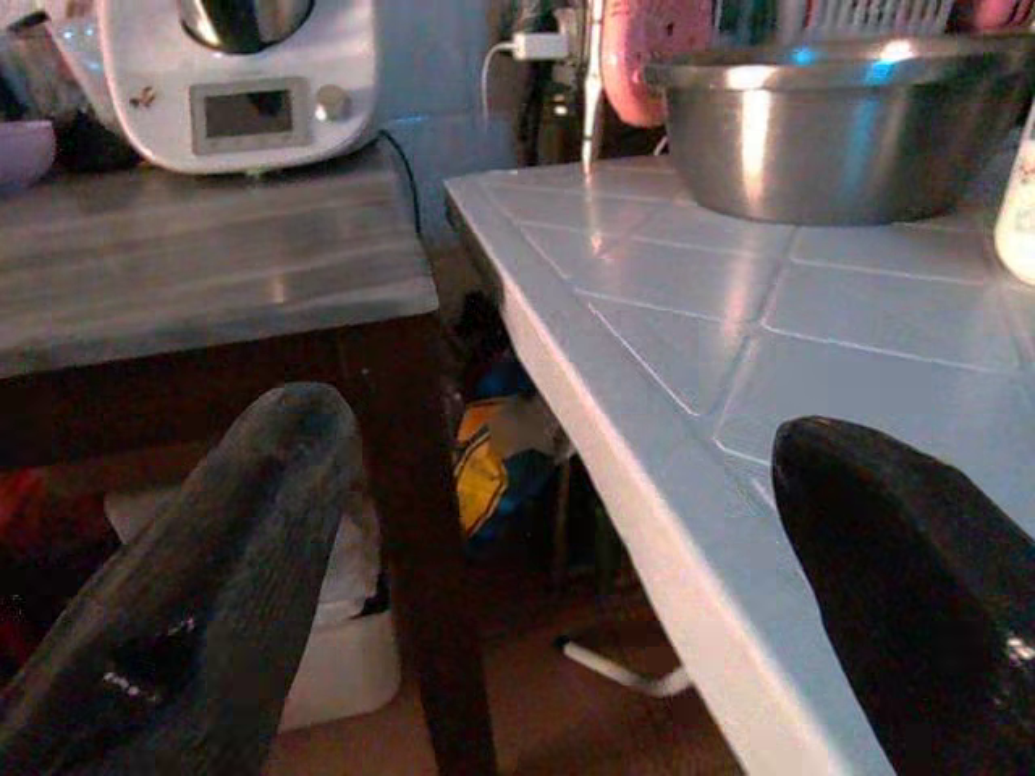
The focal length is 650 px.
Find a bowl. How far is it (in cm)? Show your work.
Location: (26, 141)
Edges: (27, 122), (27, 186)
Size in the image = 186 - 122 = 64 px
Physical size ≈ 6.7 cm
Depth = focal length · physical size / size in the image = 650 · 6.7 / 64 = 68.0 cm
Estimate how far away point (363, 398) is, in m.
0.392
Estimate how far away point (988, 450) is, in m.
0.205
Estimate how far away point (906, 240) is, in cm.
38.7
